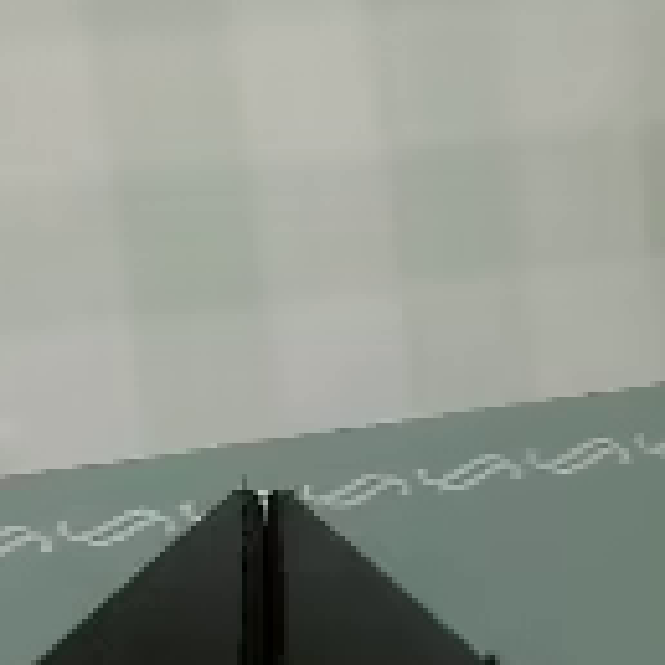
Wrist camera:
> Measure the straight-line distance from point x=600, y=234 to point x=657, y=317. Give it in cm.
3.1 cm
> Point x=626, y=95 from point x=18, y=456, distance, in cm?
20.5 cm
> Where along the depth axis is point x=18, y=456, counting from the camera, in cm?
33.6 cm
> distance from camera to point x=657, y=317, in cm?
37.9 cm
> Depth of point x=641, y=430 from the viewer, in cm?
38.0 cm
